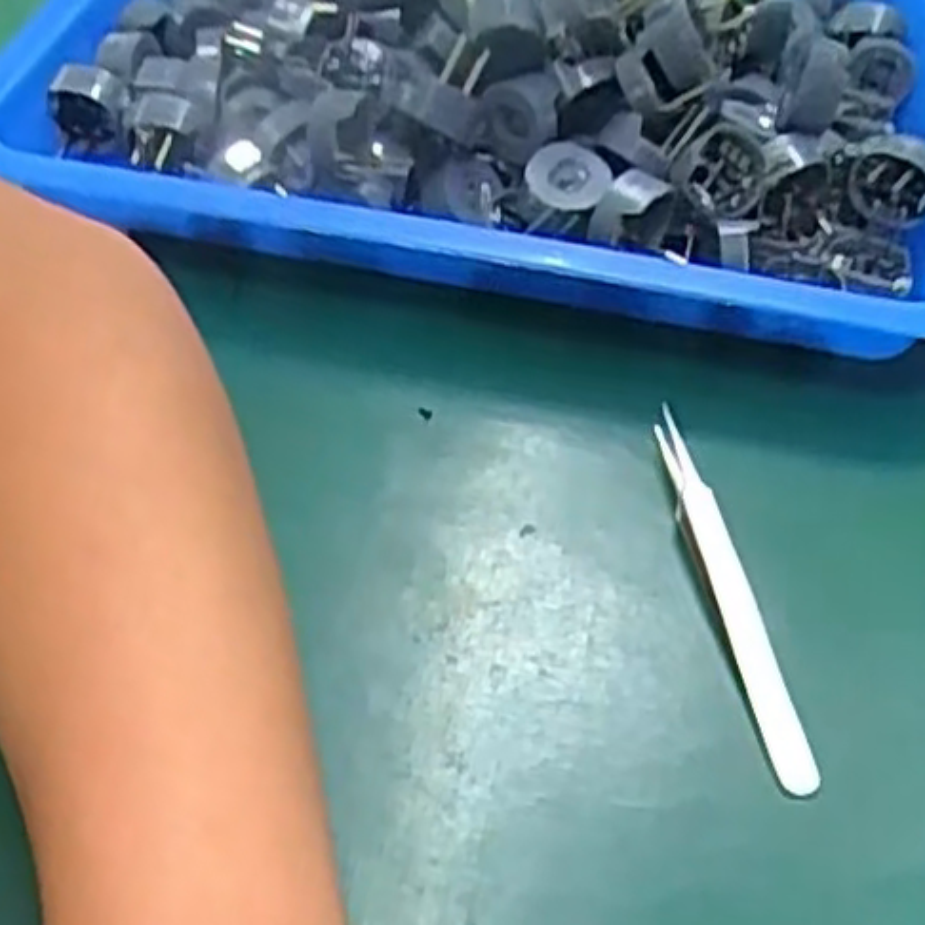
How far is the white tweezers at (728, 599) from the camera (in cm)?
31.8
